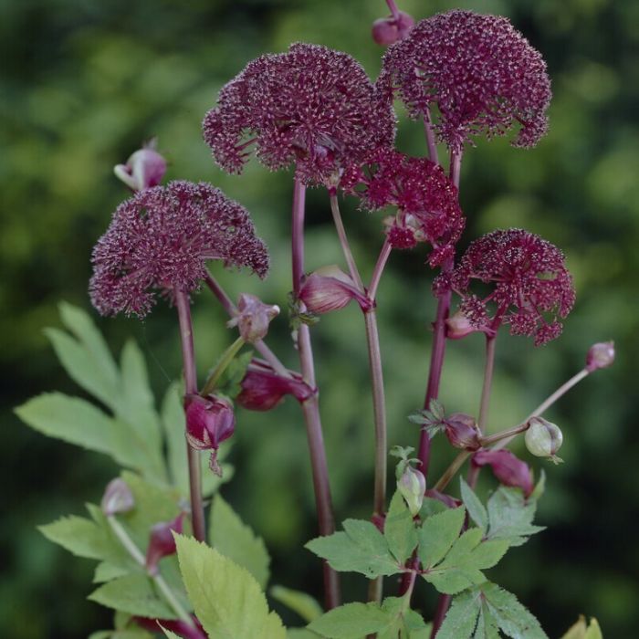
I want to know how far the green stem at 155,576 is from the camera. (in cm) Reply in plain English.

The distance between the lens and the green stem at 155,576 is 86.7 cm.

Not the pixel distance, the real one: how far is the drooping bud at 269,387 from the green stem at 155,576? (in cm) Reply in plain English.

The drooping bud at 269,387 and the green stem at 155,576 sit about 15.0 cm from each other.

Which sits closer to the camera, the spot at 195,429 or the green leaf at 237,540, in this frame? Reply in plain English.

Depth-wise, of the spot at 195,429 and the green leaf at 237,540, the nearer is the spot at 195,429.

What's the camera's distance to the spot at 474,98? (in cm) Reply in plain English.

Relative to the camera, the spot at 474,98 sits at a depth of 70.9 cm.

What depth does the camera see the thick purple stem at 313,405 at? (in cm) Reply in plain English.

Looking through the camera, the thick purple stem at 313,405 is about 79.9 cm away.

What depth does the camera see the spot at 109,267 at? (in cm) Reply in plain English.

The distance between the camera and the spot at 109,267 comes out to 74.5 cm.

